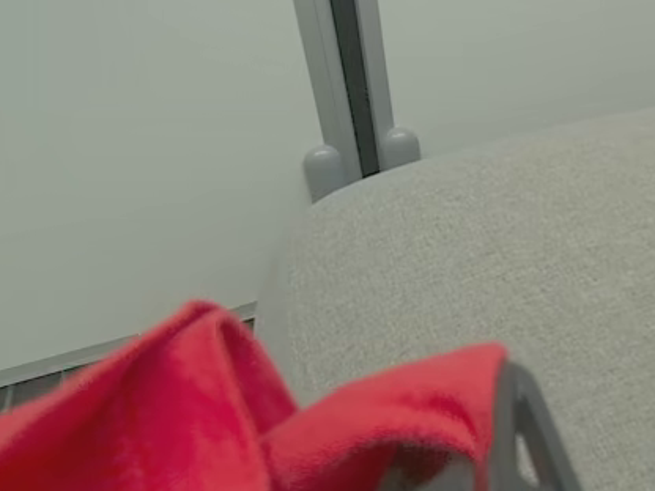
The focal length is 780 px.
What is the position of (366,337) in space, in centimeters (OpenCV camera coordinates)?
(1.7, 4.3, 36.1)

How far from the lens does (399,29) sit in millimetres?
761

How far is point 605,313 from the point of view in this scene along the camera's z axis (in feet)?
1.04

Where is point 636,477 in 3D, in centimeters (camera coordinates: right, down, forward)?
(10.4, 7.9, 24.2)

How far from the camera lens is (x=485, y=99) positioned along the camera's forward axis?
0.81 meters

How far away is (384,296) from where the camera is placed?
1.240ft

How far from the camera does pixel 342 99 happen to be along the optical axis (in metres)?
0.79

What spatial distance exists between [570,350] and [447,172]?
0.20m

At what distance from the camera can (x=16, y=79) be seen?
0.72m

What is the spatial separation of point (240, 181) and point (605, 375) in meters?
0.57

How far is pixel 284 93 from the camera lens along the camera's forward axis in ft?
2.54

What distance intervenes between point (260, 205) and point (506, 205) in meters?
0.44

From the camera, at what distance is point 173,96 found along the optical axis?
75.5 cm

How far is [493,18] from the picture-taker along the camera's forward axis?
767mm

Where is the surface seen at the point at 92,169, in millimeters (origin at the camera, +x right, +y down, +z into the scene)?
(-212, -67, 776)
